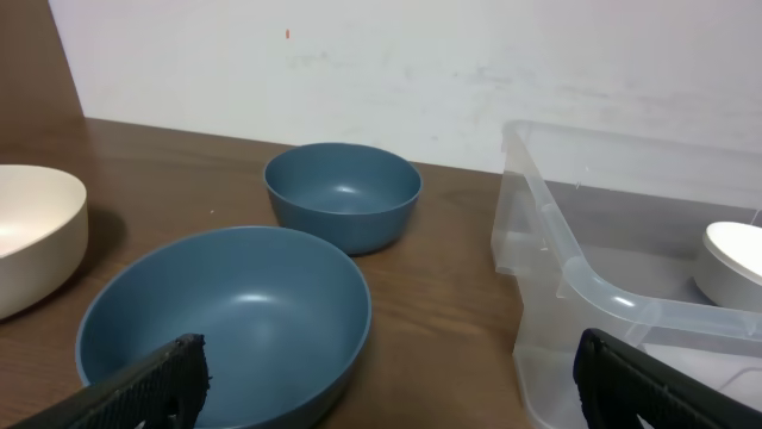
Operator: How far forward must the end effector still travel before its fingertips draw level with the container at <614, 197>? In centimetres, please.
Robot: It's 31.0 centimetres.
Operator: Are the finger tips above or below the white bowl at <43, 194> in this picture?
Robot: The finger tips appear below the white bowl at <43, 194> in the picture.
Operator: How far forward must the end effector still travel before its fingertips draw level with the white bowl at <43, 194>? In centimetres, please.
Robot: It's 24.9 centimetres.
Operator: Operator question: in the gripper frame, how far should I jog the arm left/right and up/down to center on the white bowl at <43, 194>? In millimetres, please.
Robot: Move 310 millimetres left and 64 millimetres down.
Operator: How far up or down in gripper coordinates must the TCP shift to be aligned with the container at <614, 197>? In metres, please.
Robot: It's 0.092 metres down in the gripper's frame.
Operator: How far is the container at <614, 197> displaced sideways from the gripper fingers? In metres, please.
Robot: 0.249 metres right or so.
